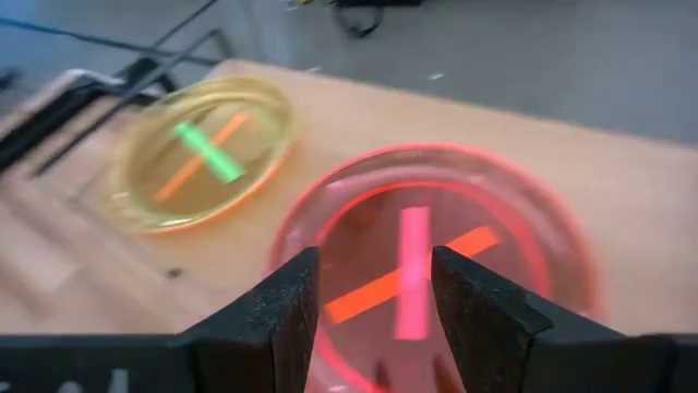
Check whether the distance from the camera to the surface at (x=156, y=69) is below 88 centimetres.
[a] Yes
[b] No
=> a
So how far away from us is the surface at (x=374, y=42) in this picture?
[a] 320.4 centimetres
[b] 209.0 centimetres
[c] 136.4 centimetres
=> b
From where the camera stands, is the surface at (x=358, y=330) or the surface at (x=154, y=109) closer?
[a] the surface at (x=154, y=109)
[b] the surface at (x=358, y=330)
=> b
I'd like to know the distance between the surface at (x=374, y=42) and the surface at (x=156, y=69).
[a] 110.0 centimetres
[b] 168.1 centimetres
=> b
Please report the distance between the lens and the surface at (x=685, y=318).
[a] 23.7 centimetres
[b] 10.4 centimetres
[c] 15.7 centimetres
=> c
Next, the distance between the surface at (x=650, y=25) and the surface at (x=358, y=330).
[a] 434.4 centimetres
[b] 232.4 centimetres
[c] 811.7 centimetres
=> b
